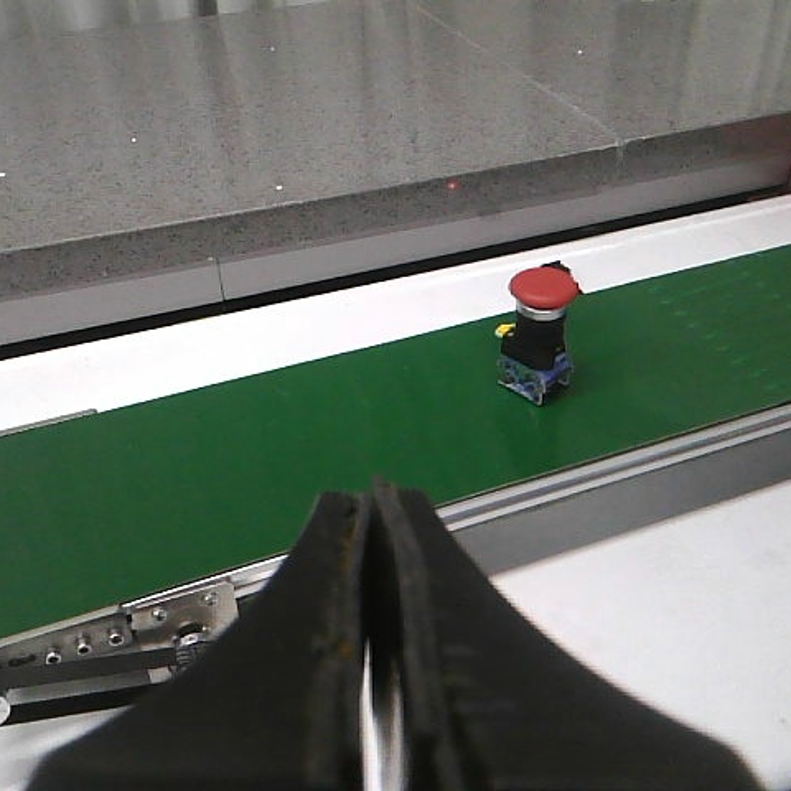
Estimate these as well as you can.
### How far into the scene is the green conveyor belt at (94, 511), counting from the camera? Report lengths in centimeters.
~43.7cm

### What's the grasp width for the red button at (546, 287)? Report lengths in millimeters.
~38mm

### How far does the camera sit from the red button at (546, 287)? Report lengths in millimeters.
~462mm

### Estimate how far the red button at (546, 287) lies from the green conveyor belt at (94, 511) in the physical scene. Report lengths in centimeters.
~27.7cm

